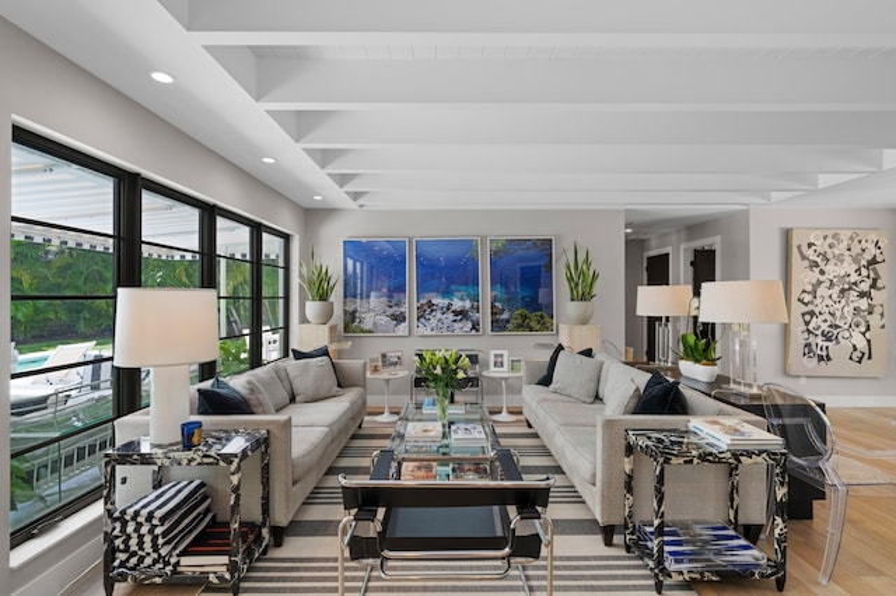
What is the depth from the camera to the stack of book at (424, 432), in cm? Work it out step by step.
Edge pixels: (405, 431), (443, 431)
Physical span across the line of sight ≈ 25.8 cm
Apparent span = 443 - 405 = 38 px
Focal length ≈ 480 px
Depth = focal length × physical span / apparent span = 480 × 25.8 / 38 = 325.9 cm
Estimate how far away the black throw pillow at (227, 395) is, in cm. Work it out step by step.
Edge pixels: (196, 411), (253, 410)
Physical span across the line of sight ≈ 32.7 cm
Apparent span = √((253 - 196)² + (411 - 410)²) = 57 px
Depth = focal length × physical span / apparent span = 480 × 32.7 / 57 = 275.4 cm
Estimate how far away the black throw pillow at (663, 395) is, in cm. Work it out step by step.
Edge pixels: (633, 410), (687, 410)
Physical span across the line of sight ≈ 32.0 cm
Apparent span = 687 - 633 = 54 px
Depth = focal length × physical span / apparent span = 480 × 32.0 / 54 = 284.4 cm
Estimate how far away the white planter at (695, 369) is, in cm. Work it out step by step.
Edge pixels: (678, 368), (717, 375)
Physical span across the line of sight ≈ 30.1 cm
Apparent span = √((717 - 678)² + (375 - 368)²) = 40 px
Depth = focal length × physical span / apparent span = 480 × 30.1 / 40 = 361.2 cm
